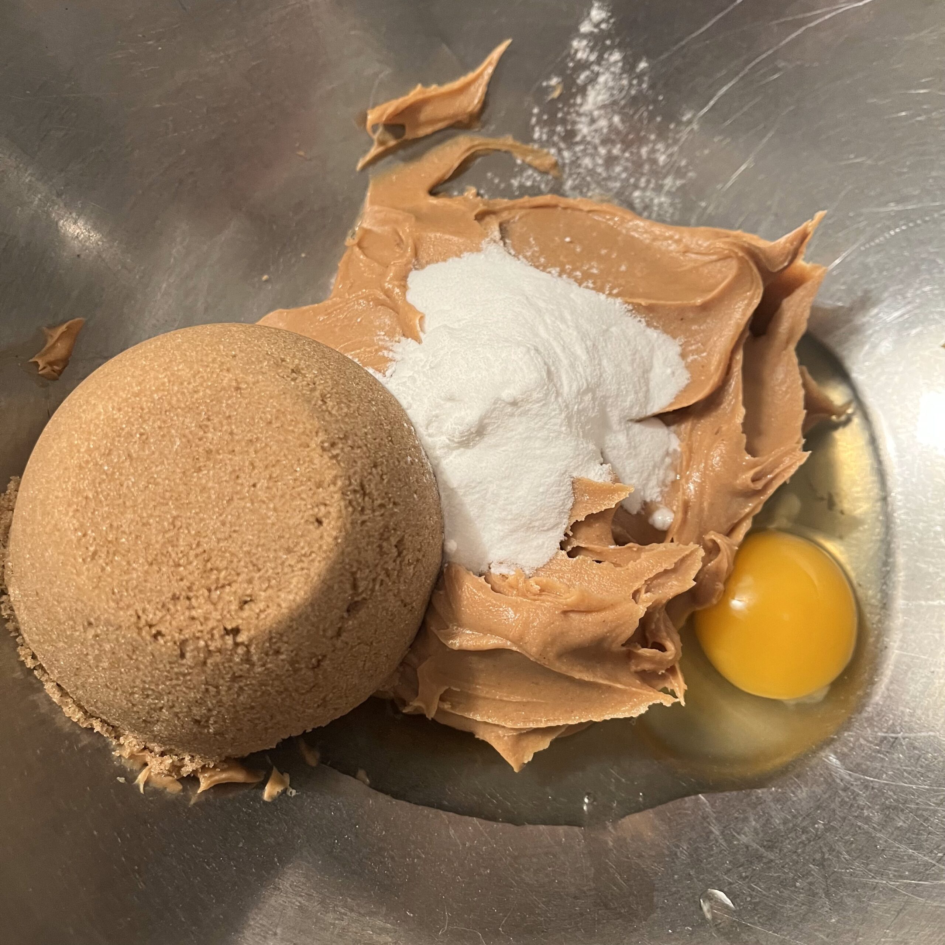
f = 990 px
the swirl of peanut butter located at column 607, row 551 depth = 216 millimetres
farther from lens, pixel column 299, row 402 or pixel column 674, row 395 = pixel column 674, row 395
range to pixel column 40, row 141 = 232 millimetres
